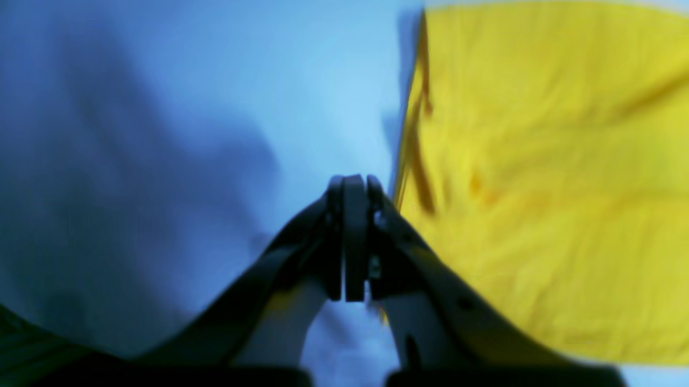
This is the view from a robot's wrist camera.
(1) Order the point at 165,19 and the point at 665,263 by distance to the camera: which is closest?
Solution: The point at 665,263
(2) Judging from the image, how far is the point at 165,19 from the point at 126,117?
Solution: 0.085 metres
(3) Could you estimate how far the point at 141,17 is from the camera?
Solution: 0.231 metres
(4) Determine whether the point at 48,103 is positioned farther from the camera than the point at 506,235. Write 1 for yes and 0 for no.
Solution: 1
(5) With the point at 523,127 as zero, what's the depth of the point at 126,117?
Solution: 0.067 metres
